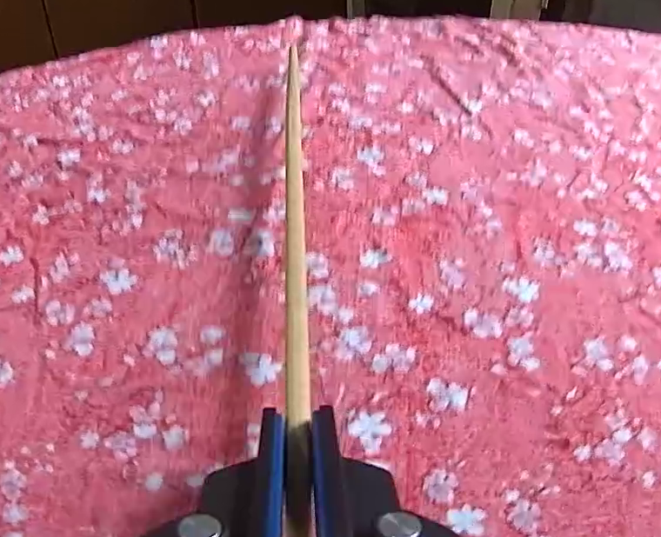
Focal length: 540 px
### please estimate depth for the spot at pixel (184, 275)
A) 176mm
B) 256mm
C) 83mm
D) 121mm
A

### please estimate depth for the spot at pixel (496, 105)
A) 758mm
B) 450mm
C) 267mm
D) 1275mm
C

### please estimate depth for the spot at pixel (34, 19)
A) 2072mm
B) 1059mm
B

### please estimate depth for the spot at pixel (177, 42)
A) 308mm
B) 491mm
A

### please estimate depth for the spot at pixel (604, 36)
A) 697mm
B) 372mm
B

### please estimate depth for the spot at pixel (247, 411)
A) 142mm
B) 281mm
A

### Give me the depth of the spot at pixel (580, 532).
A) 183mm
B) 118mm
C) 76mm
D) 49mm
B

